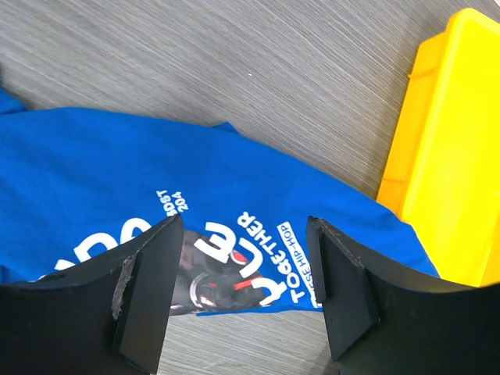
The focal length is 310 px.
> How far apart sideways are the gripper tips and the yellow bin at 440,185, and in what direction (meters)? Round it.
0.25 meters to the right
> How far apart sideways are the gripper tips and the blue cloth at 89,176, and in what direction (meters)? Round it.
0.13 meters to the left
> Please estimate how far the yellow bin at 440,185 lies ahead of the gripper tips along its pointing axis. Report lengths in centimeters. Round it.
18 centimeters
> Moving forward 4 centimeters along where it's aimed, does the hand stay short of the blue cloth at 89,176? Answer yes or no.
Yes
